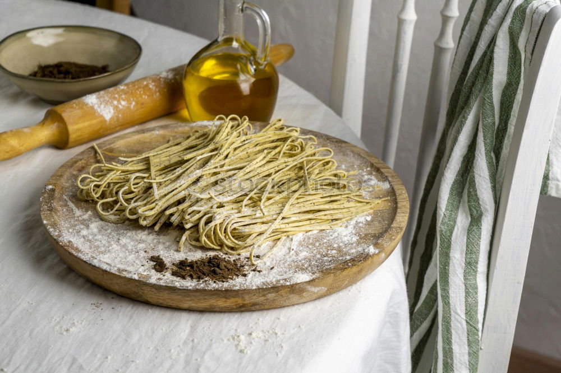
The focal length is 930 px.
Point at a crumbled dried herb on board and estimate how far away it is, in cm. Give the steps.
Position in the image: (203, 267)
Edges: (154, 265), (260, 271)
Size in the image = √((260 - 154)² + (271 - 265)²) = 106 px
Actual size ≈ 8.1 cm
Distance from the camera = focal length · actual size / size in the image = 930 · 8.1 / 106 = 71.1 cm
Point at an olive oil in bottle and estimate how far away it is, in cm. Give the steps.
Position in the image: (229, 87)
Edges: (183, 85), (277, 89)
Size in the image = √((277 - 183)² + (89 - 85)²) = 94 px
Actual size ≈ 9.4 cm
Distance from the camera = focal length · actual size / size in the image = 930 · 9.4 / 94 = 93.0 cm
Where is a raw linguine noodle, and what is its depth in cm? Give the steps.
Position in the image: (229, 187)
Edges: (79, 187), (380, 200)
Size in the image = √((380 - 79)² + (200 - 187)²) = 301 px
Actual size ≈ 26.0 cm
Distance from the camera = focal length · actual size / size in the image = 930 · 26.0 / 301 = 80.3 cm
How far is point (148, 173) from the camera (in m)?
0.828
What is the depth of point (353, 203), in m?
0.805
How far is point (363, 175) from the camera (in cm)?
86.0
